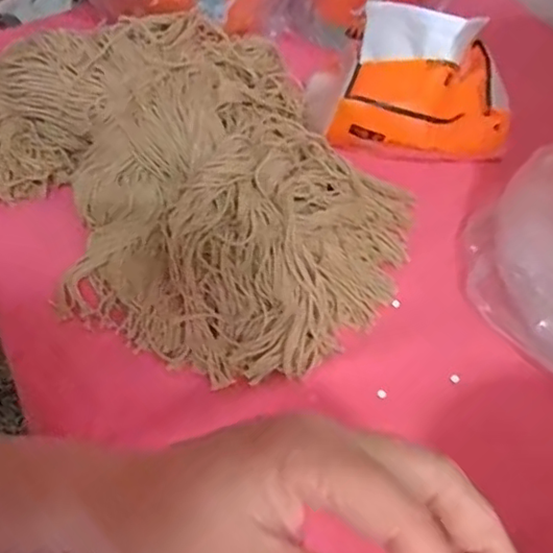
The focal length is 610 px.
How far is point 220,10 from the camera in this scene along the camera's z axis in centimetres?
49.1

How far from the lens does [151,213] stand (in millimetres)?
399

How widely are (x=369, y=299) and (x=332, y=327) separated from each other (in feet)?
0.14

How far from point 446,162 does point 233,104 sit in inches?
7.60

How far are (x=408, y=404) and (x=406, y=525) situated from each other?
0.21 metres

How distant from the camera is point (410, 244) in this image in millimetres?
450

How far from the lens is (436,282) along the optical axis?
43.4cm

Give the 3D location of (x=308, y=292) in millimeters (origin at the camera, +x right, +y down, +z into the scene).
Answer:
(19, 10, 365)

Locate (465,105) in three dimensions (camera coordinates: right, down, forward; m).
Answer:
(0.144, -0.131, 0.488)

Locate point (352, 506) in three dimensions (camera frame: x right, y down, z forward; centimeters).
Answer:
(2.2, 6.8, 17.9)

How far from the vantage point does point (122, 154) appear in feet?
1.31

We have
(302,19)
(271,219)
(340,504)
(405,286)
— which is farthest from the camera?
(302,19)

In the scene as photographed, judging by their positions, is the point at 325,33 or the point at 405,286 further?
the point at 325,33

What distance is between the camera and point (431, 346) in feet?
1.33

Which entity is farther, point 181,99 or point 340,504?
point 181,99

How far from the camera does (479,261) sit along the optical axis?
43.1 centimetres

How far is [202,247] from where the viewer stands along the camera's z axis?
1.236ft

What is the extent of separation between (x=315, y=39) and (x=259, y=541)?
49.2 centimetres

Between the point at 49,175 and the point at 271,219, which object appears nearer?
the point at 271,219

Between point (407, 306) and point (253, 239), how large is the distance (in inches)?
4.78

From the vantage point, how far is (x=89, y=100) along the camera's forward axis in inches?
15.85

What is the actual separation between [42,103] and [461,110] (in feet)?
1.02

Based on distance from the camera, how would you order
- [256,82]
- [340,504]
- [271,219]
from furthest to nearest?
[256,82], [271,219], [340,504]
